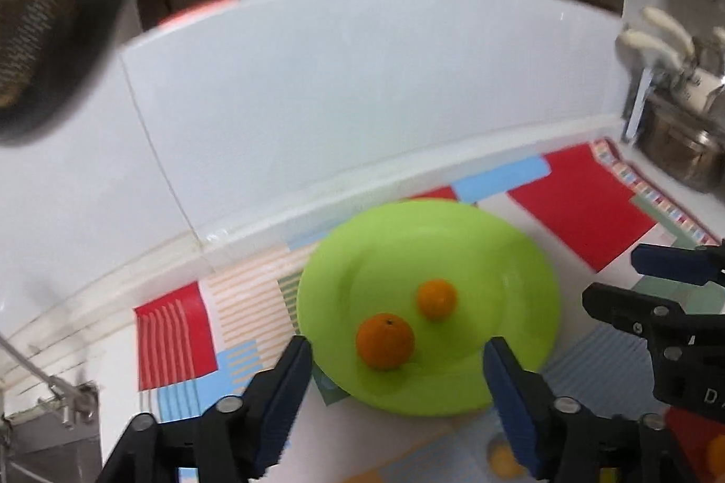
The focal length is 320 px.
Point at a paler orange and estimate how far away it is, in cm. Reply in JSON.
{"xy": [437, 300], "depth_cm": 24.2}
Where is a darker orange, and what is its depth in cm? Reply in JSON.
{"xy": [384, 342], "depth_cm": 20.6}
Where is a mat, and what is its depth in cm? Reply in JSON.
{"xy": [580, 208], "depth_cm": 35.0}
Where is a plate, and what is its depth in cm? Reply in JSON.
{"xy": [512, 239], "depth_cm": 29.3}
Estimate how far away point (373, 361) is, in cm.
20.7
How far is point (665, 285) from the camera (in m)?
0.263
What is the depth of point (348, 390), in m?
0.201
